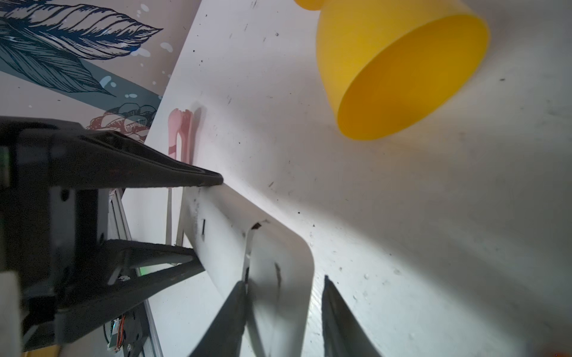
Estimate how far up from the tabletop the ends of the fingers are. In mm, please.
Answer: 84 mm
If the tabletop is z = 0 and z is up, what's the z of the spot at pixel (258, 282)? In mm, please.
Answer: 97 mm
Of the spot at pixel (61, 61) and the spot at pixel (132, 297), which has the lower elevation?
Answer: the spot at pixel (132, 297)
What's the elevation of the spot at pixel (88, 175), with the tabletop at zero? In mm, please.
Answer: 149 mm
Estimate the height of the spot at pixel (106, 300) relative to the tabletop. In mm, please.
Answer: 128 mm
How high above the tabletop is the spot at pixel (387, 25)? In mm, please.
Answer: 80 mm
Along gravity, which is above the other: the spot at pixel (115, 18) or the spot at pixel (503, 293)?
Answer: the spot at pixel (115, 18)
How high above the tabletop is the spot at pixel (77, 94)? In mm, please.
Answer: 130 mm
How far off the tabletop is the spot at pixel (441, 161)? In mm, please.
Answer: 0 mm
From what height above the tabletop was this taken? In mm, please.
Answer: 167 mm
